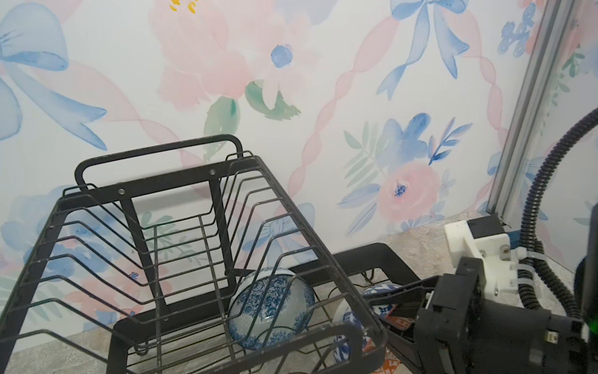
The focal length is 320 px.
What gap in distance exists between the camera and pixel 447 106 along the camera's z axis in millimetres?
598

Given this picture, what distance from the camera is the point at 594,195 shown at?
1.883 feet

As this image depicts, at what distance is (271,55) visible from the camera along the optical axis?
1.494 feet

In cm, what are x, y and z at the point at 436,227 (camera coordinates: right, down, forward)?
(28.3, 8.1, 67.2)

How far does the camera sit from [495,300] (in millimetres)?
247

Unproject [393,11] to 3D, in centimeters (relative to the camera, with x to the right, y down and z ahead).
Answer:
(13.6, -23.4, 49.5)

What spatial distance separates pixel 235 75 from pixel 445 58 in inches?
13.73

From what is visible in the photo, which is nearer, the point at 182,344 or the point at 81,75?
the point at 81,75

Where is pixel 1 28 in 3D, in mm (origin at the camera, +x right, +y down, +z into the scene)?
(-307, -151, 344)

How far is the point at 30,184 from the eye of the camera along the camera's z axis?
40.2 centimetres

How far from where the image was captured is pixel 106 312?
50.0 cm

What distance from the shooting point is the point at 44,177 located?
0.41 metres

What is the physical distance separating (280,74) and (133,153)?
229 millimetres

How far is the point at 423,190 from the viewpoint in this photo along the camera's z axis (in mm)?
658

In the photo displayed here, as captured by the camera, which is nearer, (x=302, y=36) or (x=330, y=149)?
(x=302, y=36)

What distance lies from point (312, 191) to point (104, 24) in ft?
1.16

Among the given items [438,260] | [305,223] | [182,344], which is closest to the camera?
[305,223]

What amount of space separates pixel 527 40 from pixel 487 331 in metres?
0.58

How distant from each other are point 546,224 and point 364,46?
19.99 inches

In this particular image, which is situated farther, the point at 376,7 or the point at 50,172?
the point at 376,7

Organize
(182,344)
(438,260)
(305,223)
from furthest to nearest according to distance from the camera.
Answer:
1. (438,260)
2. (182,344)
3. (305,223)

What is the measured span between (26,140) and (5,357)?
29.4 centimetres

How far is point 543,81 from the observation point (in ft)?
2.00
